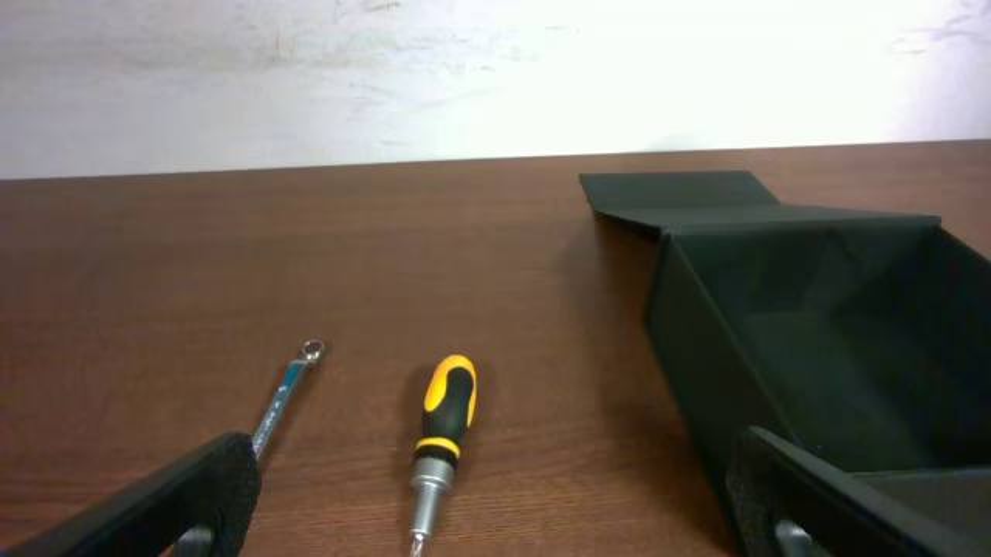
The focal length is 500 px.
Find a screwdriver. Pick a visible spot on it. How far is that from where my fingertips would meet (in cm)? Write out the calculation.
Where the fingertips would meet: pixel (491, 457), depth: about 9.5 cm
Screwdriver: pixel (449, 403), depth: about 28.9 cm
Forward = object depth - fingertip depth = 28.9 - 9.5 = 19.4 cm
Right of the fingertips: about -2.6 cm
Down from the fingertips: about 3.7 cm
Distance = sqrt(forward^2 + right^2 + down^2) = sqrt(19.4^2 + (-2.6)^2 + 3.7^2) = 19.9 cm
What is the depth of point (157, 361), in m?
0.349
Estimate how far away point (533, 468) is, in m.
0.287
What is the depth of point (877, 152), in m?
0.636
